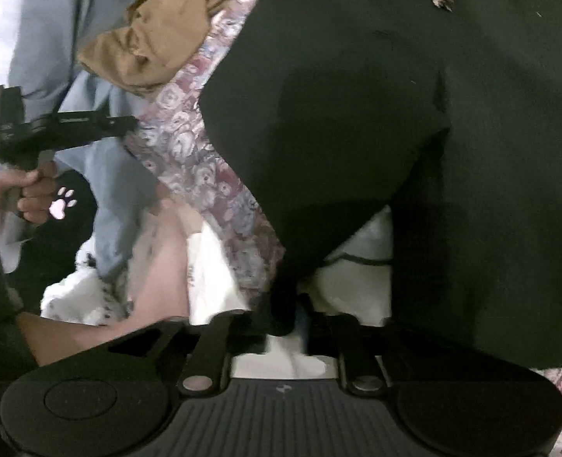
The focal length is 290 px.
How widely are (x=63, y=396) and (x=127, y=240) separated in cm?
39.4

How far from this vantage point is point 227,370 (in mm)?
63

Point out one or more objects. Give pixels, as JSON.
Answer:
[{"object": "white sheet", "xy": [366, 235]}, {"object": "black garment", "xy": [366, 103]}]

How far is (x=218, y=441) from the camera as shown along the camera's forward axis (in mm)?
40

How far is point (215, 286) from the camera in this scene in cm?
26.0

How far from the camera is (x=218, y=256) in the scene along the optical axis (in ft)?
0.863

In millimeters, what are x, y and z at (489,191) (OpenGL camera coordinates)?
(100, 18, -113)

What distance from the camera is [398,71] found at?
0.147 m

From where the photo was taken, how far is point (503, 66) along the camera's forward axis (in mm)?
104

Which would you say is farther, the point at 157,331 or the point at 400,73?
the point at 400,73

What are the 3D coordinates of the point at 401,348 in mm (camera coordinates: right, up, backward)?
(33, -33, -69)

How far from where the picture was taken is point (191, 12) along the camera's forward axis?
0.315m

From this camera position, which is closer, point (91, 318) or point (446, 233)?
point (446, 233)

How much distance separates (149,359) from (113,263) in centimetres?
40.6

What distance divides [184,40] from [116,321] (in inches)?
15.87

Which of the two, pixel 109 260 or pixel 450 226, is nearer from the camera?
pixel 450 226

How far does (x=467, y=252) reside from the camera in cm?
11.9

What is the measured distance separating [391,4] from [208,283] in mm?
283
